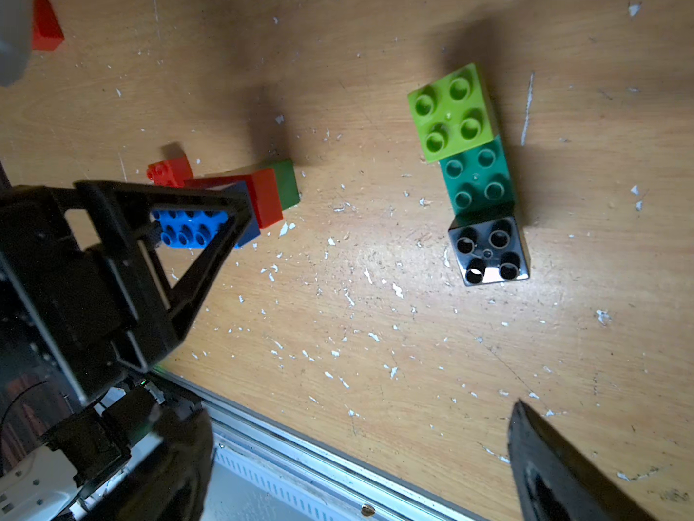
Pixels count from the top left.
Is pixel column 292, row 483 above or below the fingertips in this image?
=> below
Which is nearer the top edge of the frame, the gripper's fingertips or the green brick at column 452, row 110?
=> the green brick at column 452, row 110
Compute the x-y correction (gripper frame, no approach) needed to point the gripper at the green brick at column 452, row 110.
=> right: 4.3 centimetres, up: 7.0 centimetres
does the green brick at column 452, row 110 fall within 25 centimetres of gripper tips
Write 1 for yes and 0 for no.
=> 1
